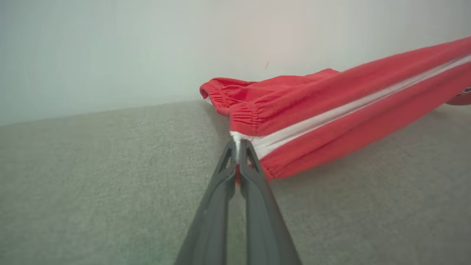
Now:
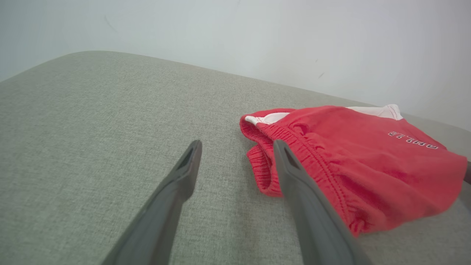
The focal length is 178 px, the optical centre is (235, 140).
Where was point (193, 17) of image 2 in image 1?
[69, 41]
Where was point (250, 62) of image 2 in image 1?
[175, 77]
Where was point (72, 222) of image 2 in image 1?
out of view
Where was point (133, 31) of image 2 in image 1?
out of view
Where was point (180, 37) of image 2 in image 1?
[64, 73]
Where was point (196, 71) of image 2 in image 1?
[70, 134]
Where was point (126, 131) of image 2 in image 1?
out of view
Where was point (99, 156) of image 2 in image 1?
out of view
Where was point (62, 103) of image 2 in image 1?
out of view
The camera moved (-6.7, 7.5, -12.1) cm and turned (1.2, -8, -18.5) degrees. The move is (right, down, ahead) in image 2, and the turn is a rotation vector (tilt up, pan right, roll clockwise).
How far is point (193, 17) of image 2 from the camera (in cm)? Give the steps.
Same point in image 1: (69, 41)
Lens distortion: too large to triangulate
Estimated depth ≈ 44.4 cm
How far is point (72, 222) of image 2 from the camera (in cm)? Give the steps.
Same point in image 1: out of view, so can't triangulate
Estimated depth ≈ 12.0 cm
